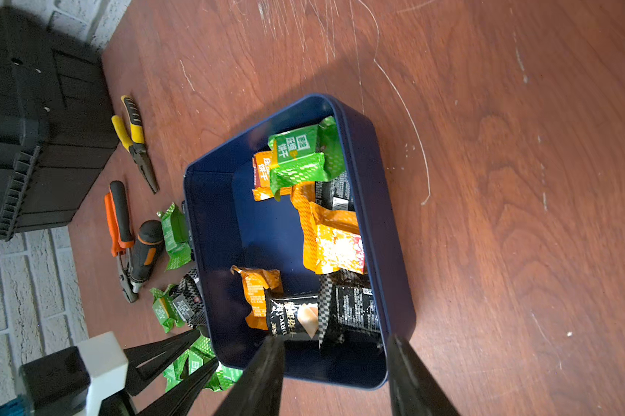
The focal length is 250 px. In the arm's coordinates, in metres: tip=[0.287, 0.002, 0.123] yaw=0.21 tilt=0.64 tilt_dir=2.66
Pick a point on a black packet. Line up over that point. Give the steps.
Black packet: pixel (293, 323)
Where the gripper would land: (414, 270)
Gap right in the image ≈ -0.104 m
Gap up in the image ≈ -0.056 m
Image right, in the arm's axes = (cos(yaw), sin(yaw)) = (cos(0.21), sin(0.21)) = (0.978, 0.208)
Image up, in the arm's axes = (-sin(yaw), cos(yaw)) = (-0.208, 0.978)
Move = gap right × image right + gap up × image up = -0.104 × (0.978, 0.208) + (-0.056) × (-0.208, 0.978) = (-0.090, -0.076) m
Target = tip + move = (0.287, 0.002) + (-0.090, -0.076) = (0.197, -0.074) m
Distance to move = √((-0.090)² + (-0.076)²) = 0.118 m
Lined up before the move (within 0.02 m)? 0.118 ≥ 0.02, so no
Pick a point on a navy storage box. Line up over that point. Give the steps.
Navy storage box: pixel (243, 231)
Where the gripper would land: (414, 270)
Gap right in the image ≈ -0.197 m
Gap up in the image ≈ 0.013 m
Image right, in the arm's axes = (cos(yaw), sin(yaw)) = (cos(0.21), sin(0.21)) = (0.978, 0.208)
Image up, in the arm's axes = (-sin(yaw), cos(yaw)) = (-0.208, 0.978)
Move = gap right × image right + gap up × image up = -0.197 × (0.978, 0.208) + 0.013 × (-0.208, 0.978) = (-0.195, -0.028) m
Target = tip + move = (0.287, 0.002) + (-0.195, -0.028) = (0.092, -0.026) m
Distance to move = √((-0.195)² + (-0.028)²) = 0.197 m
Lined up before the move (within 0.02 m)? 0.197 ≥ 0.02, so no
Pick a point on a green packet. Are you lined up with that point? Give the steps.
Green packet: pixel (305, 148)
Where the gripper would land: (414, 270)
Gap right in the image ≈ -0.074 m
Gap up in the image ≈ 0.088 m
Image right, in the arm's axes = (cos(yaw), sin(yaw)) = (cos(0.21), sin(0.21)) = (0.978, 0.208)
Image up, in the arm's axes = (-sin(yaw), cos(yaw)) = (-0.208, 0.978)
Move = gap right × image right + gap up × image up = -0.074 × (0.978, 0.208) + 0.088 × (-0.208, 0.978) = (-0.091, 0.071) m
Target = tip + move = (0.287, 0.002) + (-0.091, 0.071) = (0.196, 0.073) m
Distance to move = √((-0.091)² + 0.071²) = 0.115 m
Lined up (within 0.02 m)? 0.115 ≥ 0.02, so no
